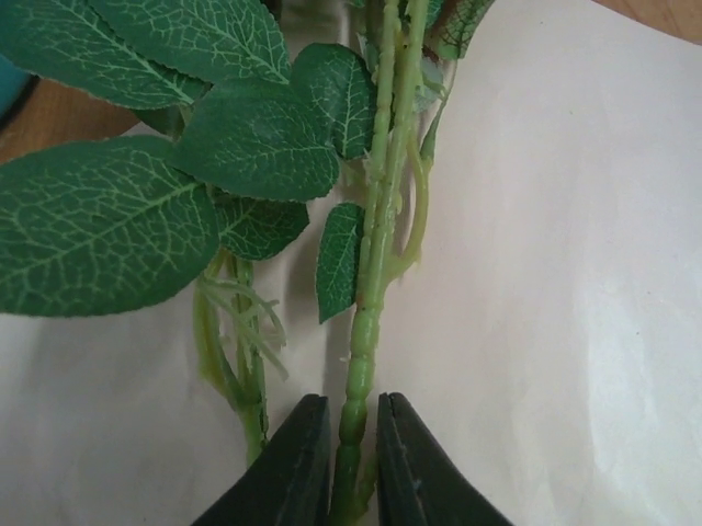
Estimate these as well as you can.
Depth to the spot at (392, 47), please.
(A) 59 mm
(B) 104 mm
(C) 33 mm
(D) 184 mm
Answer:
B
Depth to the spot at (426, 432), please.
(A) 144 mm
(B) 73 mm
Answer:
B
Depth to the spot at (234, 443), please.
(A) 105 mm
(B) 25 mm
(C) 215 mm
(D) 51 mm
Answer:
A
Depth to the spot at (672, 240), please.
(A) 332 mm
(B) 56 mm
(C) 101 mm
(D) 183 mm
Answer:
C
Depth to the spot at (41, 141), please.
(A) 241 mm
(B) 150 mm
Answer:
B
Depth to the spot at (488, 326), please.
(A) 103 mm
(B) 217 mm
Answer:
A
